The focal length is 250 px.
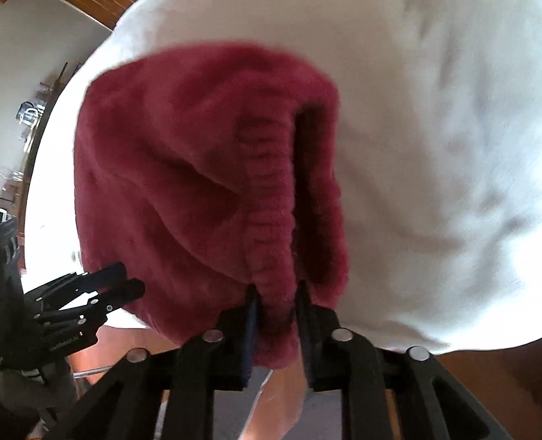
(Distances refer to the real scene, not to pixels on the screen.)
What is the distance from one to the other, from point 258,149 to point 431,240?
0.134 m

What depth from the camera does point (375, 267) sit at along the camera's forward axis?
170 millimetres

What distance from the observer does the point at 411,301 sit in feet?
0.538

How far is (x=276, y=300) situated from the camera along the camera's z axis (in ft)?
0.356

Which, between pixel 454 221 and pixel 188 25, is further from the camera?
pixel 188 25

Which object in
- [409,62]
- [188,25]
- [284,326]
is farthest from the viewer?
[188,25]

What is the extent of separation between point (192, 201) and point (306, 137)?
2.87 inches

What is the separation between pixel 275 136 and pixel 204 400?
0.102m

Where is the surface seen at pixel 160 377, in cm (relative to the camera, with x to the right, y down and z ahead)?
(-3.6, 5.1, 6.4)

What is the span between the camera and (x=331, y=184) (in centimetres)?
12.9

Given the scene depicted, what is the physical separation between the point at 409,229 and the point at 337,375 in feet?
0.421

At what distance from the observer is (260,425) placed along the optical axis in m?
0.810

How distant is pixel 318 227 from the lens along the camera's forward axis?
136mm

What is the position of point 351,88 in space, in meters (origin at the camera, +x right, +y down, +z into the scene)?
(0.066, -0.109, 0.180)

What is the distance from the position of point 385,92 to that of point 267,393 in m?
1.021

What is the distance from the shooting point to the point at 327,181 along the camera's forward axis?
12.8cm

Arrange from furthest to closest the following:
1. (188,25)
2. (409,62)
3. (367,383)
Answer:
(188,25) → (409,62) → (367,383)

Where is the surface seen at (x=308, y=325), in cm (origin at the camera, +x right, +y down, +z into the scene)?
(1.4, 3.9, 8.6)

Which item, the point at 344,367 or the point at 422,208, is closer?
the point at 344,367

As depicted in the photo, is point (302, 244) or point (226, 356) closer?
point (226, 356)

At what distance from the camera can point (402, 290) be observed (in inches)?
6.51

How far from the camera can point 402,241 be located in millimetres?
161

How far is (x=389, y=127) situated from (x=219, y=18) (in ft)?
0.927
